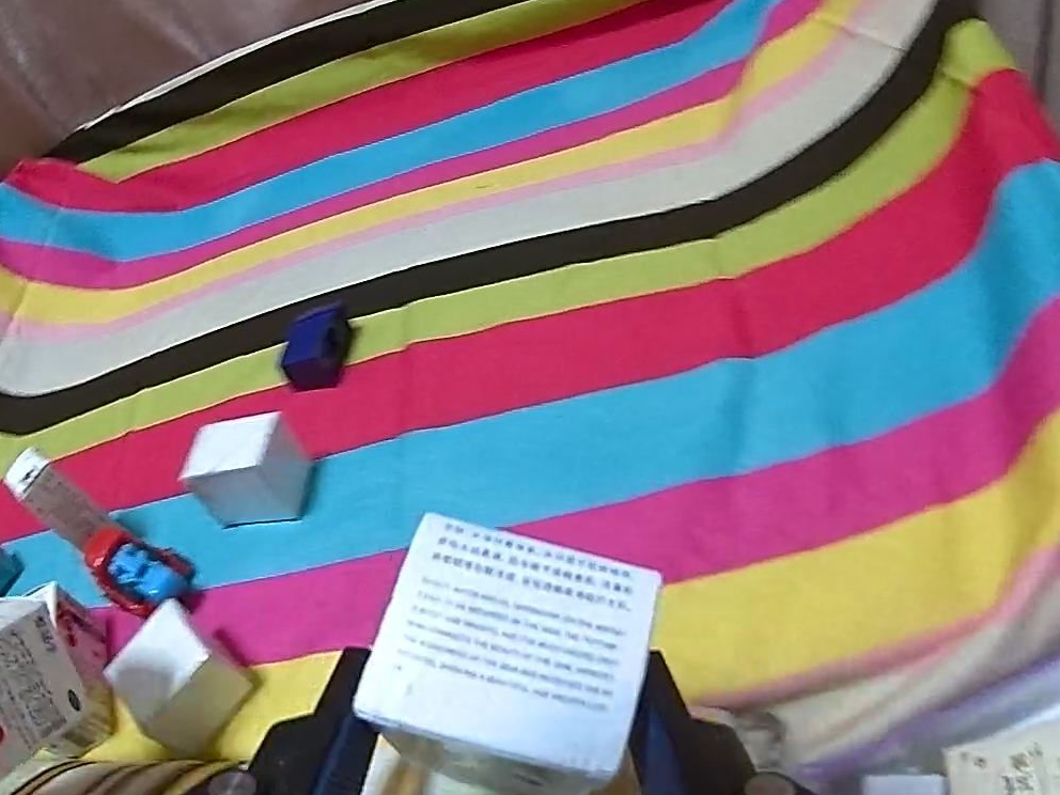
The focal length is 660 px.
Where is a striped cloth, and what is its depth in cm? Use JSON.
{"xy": [708, 339], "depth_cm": 30.4}
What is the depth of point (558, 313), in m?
0.341
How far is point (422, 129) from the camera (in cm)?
53.3
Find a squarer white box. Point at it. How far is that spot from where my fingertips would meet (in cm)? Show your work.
Where the fingertips would meet: at (507, 676), depth ≈ 12.9 cm
Squarer white box: at (512, 660), depth ≈ 9.5 cm
Forward = object depth - fingertip depth = 9.5 - 12.9 = -3.4 cm
Right of the fingertips ≈ 0.0 cm
Down from the fingertips ≈ -1.2 cm
Distance = √(forward² + right² + down²) = √((-3.4)² + 0.0² + (-1.2)²) = 3.6 cm
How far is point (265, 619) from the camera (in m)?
0.264
